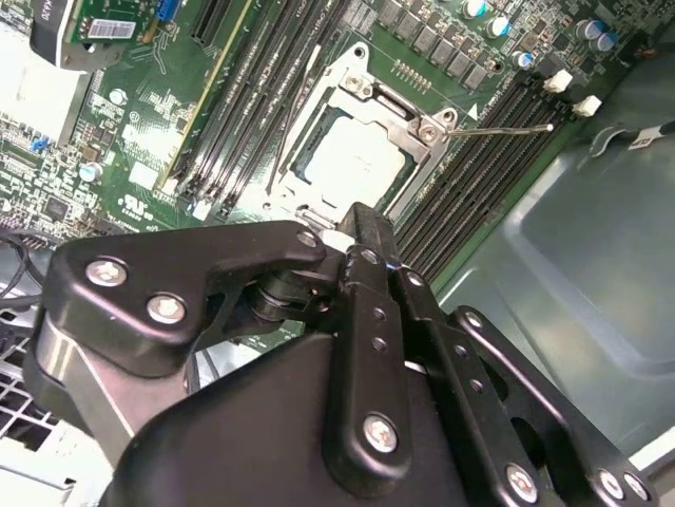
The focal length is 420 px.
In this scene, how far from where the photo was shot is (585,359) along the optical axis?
15.6cm

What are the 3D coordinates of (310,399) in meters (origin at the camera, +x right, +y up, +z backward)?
(-0.004, -0.025, -0.071)

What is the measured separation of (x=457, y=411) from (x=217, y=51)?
19.9cm

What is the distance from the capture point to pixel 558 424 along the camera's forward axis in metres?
0.092

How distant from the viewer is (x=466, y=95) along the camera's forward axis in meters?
0.216

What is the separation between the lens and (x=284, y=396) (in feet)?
0.227

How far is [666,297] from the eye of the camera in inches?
5.59

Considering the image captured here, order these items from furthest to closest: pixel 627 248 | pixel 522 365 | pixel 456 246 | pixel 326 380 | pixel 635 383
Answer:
pixel 456 246 > pixel 627 248 > pixel 635 383 > pixel 522 365 > pixel 326 380

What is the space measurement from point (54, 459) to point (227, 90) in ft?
0.723

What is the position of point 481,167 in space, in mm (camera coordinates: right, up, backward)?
(80, 46, -229)

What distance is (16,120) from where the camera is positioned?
0.215 metres

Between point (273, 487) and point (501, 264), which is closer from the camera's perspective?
point (273, 487)

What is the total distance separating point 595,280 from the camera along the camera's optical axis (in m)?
0.171

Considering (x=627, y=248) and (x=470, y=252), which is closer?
(x=627, y=248)

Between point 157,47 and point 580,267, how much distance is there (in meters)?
0.225

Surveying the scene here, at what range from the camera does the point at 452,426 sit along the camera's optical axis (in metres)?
0.077

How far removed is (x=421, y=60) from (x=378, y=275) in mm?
138

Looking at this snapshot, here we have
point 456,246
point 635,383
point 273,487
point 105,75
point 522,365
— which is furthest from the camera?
point 456,246

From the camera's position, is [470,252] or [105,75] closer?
[105,75]

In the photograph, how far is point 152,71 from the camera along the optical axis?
209mm

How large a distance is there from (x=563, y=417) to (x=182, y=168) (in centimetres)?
20.4

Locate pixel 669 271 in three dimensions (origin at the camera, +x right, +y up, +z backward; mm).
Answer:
(118, -7, -146)
